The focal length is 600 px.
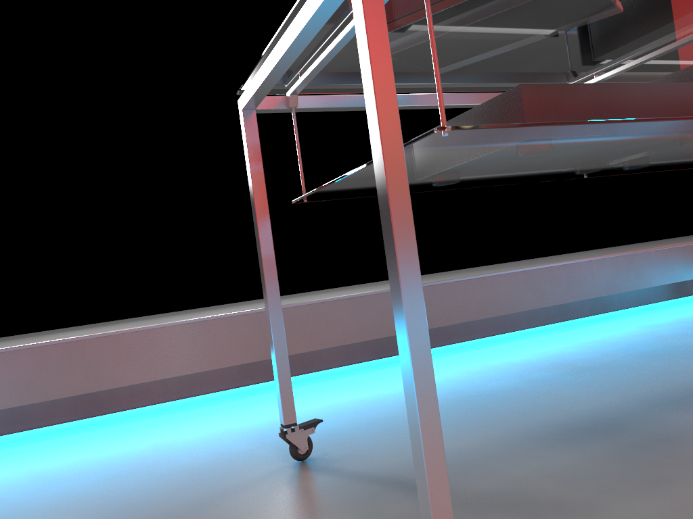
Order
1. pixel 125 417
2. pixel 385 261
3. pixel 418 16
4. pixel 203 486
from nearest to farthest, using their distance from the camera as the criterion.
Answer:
pixel 418 16, pixel 203 486, pixel 125 417, pixel 385 261

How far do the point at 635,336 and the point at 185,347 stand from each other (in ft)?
4.56

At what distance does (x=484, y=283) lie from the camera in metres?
2.09

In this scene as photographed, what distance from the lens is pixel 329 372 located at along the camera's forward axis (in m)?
2.01

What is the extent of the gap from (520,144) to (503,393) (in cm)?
78

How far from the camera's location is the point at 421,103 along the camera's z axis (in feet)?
4.02

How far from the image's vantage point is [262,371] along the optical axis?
6.50 ft

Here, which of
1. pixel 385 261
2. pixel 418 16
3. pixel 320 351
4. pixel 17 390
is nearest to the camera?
pixel 418 16

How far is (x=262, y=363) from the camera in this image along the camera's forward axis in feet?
6.50

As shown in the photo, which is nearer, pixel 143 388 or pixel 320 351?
pixel 143 388

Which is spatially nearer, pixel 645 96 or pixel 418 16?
pixel 418 16

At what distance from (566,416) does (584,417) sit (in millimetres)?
34

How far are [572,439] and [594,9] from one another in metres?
0.70

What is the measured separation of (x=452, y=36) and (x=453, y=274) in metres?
1.68

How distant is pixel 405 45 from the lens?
965 mm

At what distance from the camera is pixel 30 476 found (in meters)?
1.24

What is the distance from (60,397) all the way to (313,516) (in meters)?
1.01

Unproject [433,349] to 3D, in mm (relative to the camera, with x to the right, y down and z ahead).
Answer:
(319, 329, 2199)

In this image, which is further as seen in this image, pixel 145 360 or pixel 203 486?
pixel 145 360

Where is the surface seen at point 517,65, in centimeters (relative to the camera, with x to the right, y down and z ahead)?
(33, -37, 116)

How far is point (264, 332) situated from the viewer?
5.86ft

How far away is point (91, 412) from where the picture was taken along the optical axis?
178 centimetres

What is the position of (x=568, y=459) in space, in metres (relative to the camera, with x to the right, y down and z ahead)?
(0.35, 0.31, 0.94)
